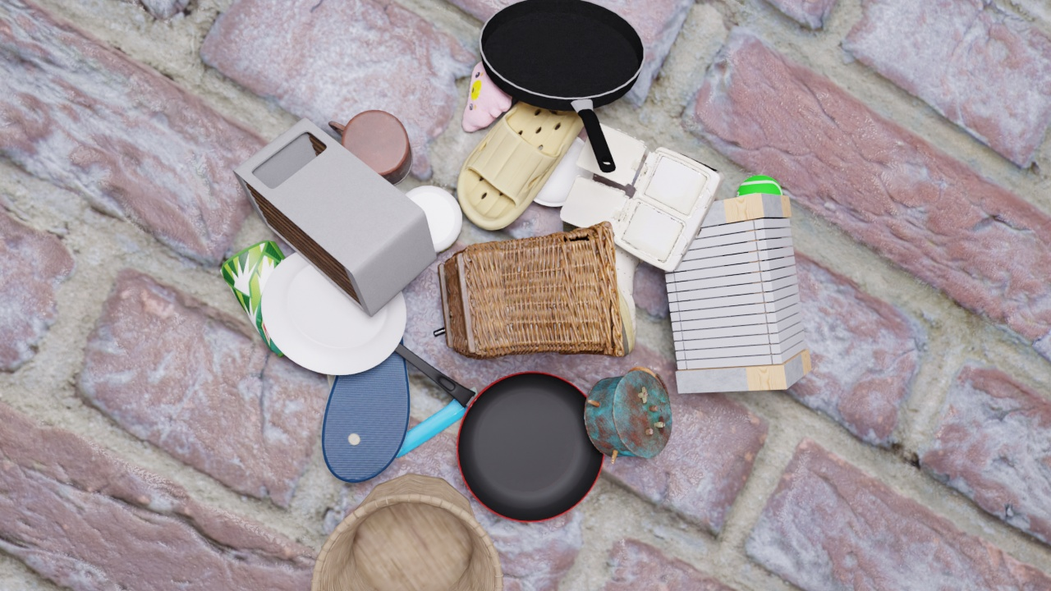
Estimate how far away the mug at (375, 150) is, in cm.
102.6
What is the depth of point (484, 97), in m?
1.031
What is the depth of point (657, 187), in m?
0.938
